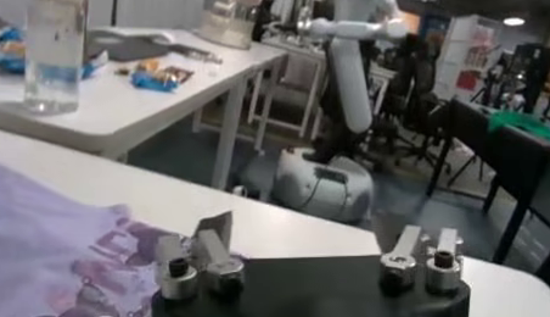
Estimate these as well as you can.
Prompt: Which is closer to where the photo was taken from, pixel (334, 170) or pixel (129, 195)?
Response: pixel (129, 195)

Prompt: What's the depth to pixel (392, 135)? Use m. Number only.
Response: 3.4

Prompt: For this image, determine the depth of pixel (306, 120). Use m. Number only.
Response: 3.7

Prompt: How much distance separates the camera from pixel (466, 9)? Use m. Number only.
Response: 6.7

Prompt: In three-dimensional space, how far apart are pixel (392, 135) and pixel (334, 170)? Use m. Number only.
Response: 1.4

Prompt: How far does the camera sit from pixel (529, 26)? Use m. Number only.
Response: 6.4

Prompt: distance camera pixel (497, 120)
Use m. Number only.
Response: 2.1

